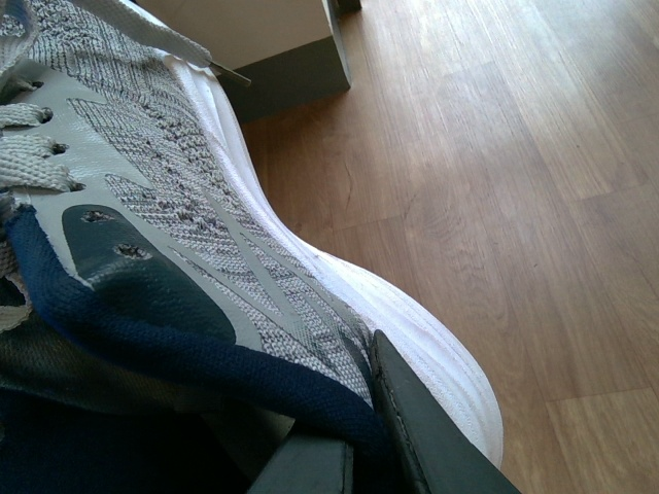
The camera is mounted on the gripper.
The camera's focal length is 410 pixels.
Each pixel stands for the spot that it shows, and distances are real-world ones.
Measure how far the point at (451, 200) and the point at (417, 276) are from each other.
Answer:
12.7 centimeters
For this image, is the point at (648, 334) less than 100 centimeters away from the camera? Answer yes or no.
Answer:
yes
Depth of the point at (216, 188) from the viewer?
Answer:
12.3 centimeters
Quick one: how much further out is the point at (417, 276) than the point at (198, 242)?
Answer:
47.7 centimeters
